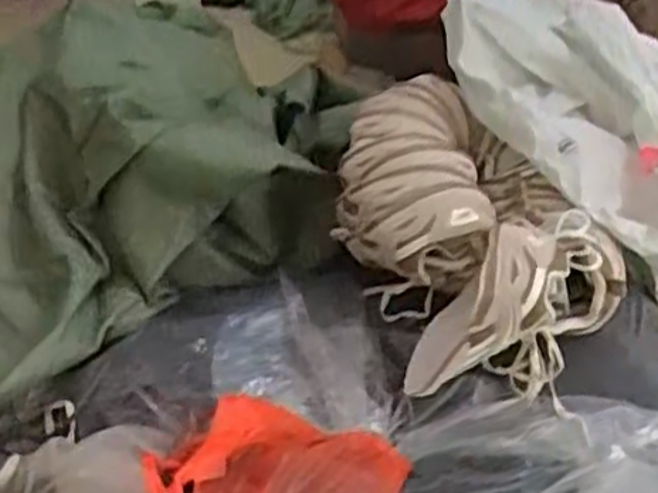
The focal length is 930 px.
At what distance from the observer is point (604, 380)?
3.919ft

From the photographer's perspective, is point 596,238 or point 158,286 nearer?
point 596,238

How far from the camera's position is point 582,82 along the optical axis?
51.41 inches

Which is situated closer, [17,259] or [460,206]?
[460,206]

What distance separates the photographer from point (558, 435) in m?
1.014

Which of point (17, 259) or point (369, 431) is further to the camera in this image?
point (17, 259)

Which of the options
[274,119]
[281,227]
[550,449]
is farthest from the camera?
[274,119]

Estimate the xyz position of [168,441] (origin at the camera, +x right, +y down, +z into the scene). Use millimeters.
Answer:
(-170, 206, 986)

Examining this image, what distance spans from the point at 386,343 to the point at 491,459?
19.2cm

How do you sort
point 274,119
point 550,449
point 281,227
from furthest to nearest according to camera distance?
1. point 274,119
2. point 281,227
3. point 550,449

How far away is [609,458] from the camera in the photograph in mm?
1015

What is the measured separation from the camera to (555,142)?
1.169m

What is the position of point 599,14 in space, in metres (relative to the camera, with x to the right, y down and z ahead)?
(0.384, -0.329, 1.315)

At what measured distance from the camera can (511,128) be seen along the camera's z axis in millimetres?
1208

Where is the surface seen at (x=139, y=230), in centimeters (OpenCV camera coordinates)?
(-25.0, -2.1, 122.8)

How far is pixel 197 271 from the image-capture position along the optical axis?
1281mm

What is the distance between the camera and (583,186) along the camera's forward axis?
113.1 centimetres

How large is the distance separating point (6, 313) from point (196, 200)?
27.2cm

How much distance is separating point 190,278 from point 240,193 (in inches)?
6.69

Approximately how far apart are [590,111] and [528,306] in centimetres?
47.2

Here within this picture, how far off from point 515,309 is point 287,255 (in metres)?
0.450

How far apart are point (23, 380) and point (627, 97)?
89.7 cm

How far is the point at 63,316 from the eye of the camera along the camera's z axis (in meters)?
1.138
